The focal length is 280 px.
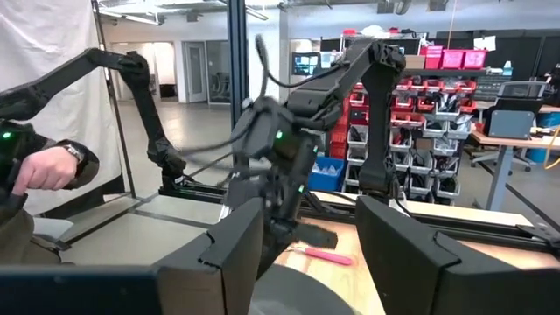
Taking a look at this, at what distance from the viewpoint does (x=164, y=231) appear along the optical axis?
2.473 m

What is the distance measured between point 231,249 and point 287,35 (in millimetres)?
5752

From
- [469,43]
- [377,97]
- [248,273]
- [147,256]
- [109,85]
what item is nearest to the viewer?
[248,273]

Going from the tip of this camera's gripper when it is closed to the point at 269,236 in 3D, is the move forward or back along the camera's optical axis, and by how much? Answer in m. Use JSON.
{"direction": "forward", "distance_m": 0.237}

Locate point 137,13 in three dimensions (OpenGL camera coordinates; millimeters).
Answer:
(-2661, 2716, -5210)

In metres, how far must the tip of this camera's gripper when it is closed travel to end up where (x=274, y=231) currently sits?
0.248

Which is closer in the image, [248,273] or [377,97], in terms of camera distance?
[248,273]

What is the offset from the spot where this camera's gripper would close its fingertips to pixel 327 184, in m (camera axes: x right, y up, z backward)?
(0.411, -0.203, -2.443)

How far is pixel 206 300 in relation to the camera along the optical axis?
0.163ft

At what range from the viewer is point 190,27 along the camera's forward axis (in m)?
5.273

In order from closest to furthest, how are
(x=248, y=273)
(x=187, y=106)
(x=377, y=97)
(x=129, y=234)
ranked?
(x=248, y=273)
(x=377, y=97)
(x=129, y=234)
(x=187, y=106)

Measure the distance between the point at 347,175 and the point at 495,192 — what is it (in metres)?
1.248

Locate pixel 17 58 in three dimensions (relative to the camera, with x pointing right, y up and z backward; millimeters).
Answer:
(-1724, 663, -1834)

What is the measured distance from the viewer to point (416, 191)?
2.389 meters

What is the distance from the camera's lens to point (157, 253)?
85.31 inches

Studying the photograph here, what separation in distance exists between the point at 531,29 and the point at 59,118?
5.996 metres

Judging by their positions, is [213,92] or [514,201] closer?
[514,201]

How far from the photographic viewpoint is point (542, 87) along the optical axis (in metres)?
3.457

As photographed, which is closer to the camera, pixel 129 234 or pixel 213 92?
pixel 129 234

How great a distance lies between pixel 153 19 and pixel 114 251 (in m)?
4.654

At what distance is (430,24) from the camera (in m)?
4.633

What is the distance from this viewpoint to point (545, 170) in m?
3.704

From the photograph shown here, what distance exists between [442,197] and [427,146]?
0.460 m

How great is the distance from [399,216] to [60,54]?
9.006 feet

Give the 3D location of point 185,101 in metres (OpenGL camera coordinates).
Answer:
(-1.930, 1.161, -5.681)

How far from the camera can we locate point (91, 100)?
2.418 metres

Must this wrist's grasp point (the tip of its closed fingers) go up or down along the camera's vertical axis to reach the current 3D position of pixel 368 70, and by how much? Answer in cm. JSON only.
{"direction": "up", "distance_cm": 19.1}
